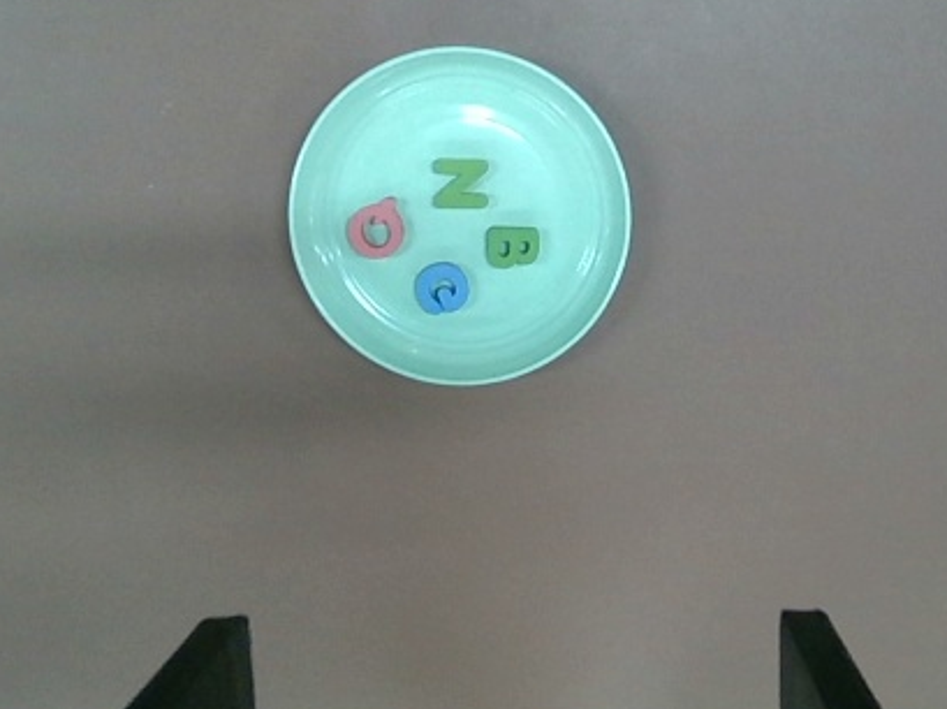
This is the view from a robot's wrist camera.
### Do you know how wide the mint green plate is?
The mint green plate has a width of 19.7 cm.

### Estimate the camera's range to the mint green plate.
The mint green plate has a depth from the camera of 54.2 cm.

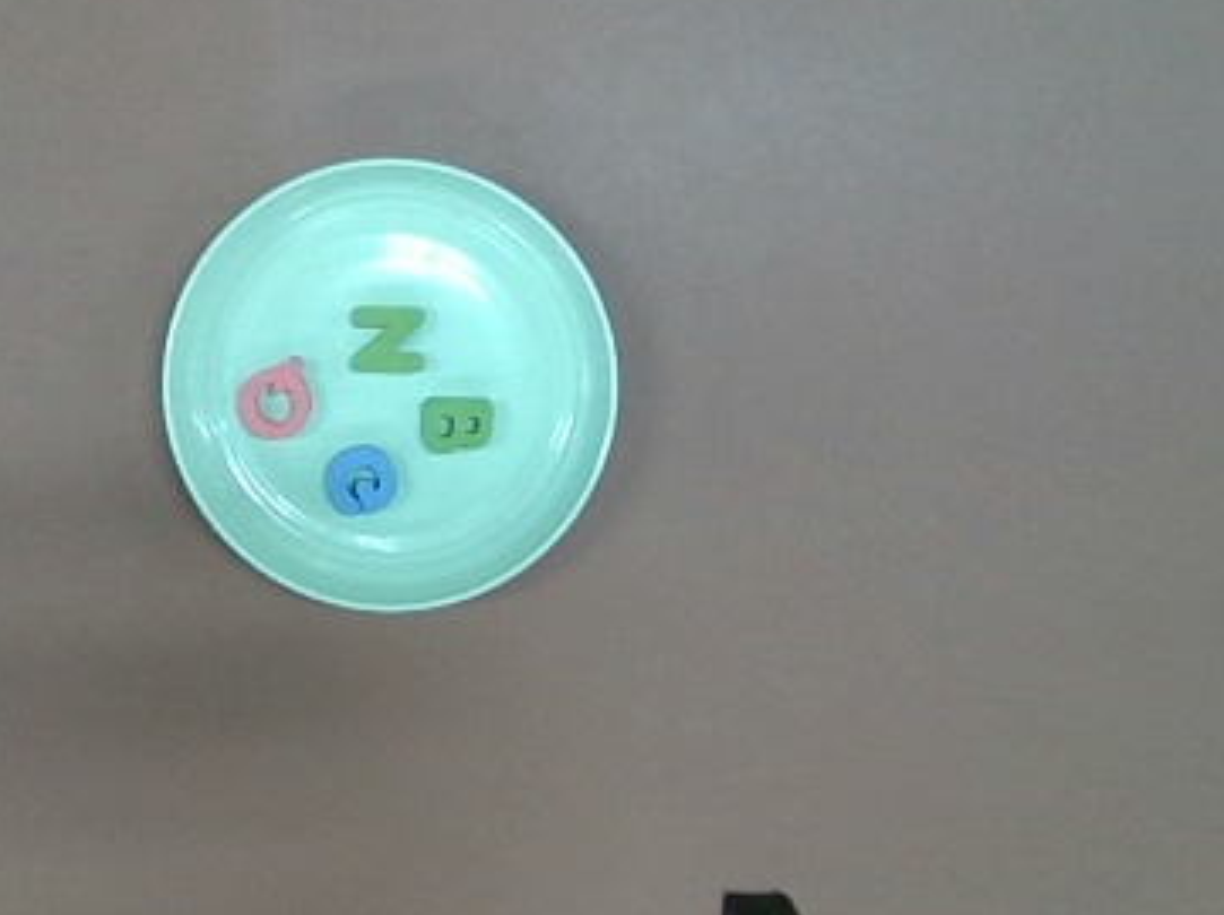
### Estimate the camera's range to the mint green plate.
The mint green plate has a depth from the camera of 59.0 cm.

